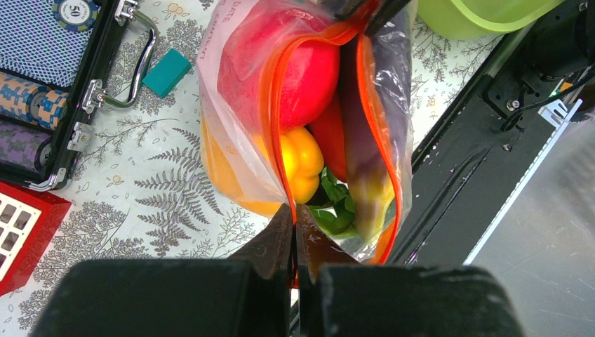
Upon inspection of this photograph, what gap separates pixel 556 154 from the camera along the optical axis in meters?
0.40

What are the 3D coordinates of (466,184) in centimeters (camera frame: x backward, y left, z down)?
(-37.7, -21.1, 1.7)

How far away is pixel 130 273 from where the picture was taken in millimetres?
33

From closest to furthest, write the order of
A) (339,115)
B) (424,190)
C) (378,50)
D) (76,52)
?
(378,50) → (339,115) → (76,52) → (424,190)

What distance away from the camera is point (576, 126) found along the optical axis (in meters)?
0.40

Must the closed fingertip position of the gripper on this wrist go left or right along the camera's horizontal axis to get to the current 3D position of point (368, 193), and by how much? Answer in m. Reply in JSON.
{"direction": "right", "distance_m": 0.037}

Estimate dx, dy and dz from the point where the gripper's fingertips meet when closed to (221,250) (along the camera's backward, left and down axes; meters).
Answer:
(-0.189, 0.085, 0.070)

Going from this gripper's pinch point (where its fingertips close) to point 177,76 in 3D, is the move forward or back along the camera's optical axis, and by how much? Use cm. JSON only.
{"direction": "forward", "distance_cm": 18.0}

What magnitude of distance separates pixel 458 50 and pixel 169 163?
38.4 centimetres

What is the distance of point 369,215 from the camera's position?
153 millimetres

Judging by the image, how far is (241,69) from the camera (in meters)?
0.12

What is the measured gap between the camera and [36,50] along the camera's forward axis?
29.5cm

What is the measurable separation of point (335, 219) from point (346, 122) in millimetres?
57

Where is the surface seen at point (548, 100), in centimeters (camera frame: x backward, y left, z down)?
(-38.3, -32.0, -9.1)

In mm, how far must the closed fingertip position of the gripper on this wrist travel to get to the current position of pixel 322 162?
51

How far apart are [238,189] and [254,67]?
0.07m

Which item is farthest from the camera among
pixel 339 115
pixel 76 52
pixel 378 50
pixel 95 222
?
pixel 95 222

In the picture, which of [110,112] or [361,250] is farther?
[110,112]

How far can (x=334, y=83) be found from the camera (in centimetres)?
15.3

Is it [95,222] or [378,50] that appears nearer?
[378,50]

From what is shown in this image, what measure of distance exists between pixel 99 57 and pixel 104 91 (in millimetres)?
34

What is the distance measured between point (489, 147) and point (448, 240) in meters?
0.13

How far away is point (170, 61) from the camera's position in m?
0.33

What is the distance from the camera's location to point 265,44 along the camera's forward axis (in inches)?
4.75

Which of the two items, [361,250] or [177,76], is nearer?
[361,250]

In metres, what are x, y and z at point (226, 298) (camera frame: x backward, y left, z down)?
(-0.032, 0.008, 0.013)

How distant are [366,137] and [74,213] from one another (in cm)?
33.1
